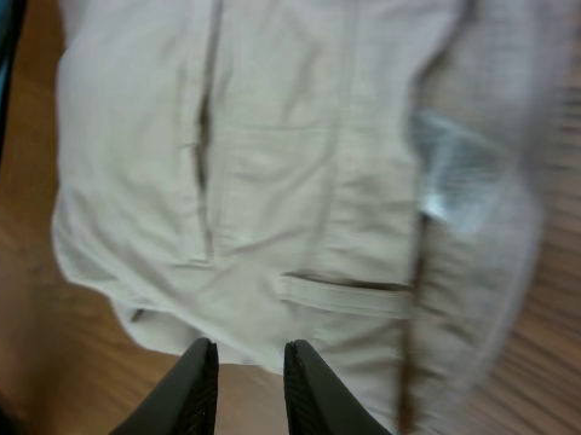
From the viewpoint of this photo, the point at [499, 203] is 184mm away.
From the viewpoint of this photo, the point at [332, 143] is 210mm away.
From the viewpoint of this photo, the point at [58, 335] is 348mm away.
From the viewpoint of this photo, the point at [268, 190] is 230mm away.
From the viewpoint of this photo, the point at [30, 396] is 379mm away.
From the viewpoint of this photo, the point at [540, 62] is 174mm away.
From the lens, the point at [121, 323] is about 304mm away.
